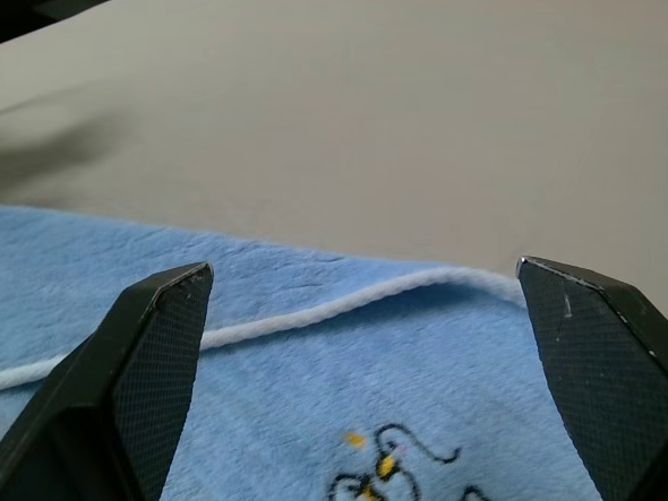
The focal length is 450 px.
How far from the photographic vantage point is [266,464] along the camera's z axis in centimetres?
15.3

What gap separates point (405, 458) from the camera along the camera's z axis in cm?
15.0

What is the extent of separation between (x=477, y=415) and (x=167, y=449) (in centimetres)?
11.6

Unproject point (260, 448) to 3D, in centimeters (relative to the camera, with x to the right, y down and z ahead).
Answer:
(-2.6, 7.0, 15.7)

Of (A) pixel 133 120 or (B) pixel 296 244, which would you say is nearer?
(B) pixel 296 244

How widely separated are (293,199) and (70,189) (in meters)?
0.15

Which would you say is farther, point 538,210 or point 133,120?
point 133,120

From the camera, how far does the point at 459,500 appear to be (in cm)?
14.1

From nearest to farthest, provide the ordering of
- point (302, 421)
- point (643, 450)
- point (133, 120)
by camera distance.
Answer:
1. point (643, 450)
2. point (302, 421)
3. point (133, 120)

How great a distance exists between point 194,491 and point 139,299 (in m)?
0.11

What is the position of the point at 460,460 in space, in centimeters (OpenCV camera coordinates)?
(4.2, 6.9, 14.8)

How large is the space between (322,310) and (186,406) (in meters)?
0.11

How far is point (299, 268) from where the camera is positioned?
0.686 ft

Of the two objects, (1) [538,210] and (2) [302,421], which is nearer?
(2) [302,421]

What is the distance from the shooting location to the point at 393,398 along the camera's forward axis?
164 mm

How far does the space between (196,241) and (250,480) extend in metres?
0.12

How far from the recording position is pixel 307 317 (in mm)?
189

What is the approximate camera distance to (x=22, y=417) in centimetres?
5.6

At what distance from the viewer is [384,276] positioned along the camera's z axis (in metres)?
0.20

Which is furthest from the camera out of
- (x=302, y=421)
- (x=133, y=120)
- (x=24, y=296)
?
(x=133, y=120)

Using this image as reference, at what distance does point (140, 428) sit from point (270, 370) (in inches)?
4.44

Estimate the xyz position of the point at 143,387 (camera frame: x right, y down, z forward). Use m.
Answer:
(-0.029, 0.021, 0.066)

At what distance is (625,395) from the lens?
6.8cm
